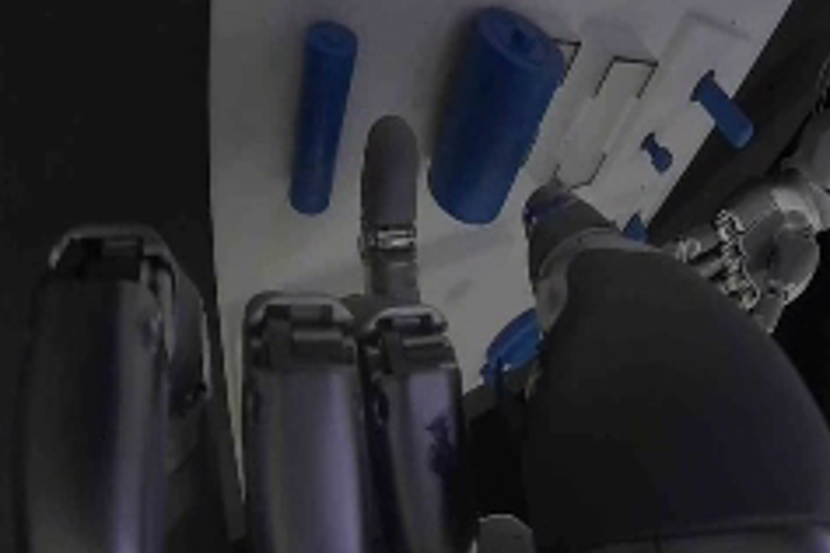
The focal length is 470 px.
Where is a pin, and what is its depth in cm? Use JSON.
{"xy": [323, 106], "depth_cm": 11.0}
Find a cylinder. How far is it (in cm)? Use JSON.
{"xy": [495, 106], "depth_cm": 13.0}
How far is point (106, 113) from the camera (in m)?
0.09
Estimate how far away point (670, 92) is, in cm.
24.1
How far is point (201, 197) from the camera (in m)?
0.13
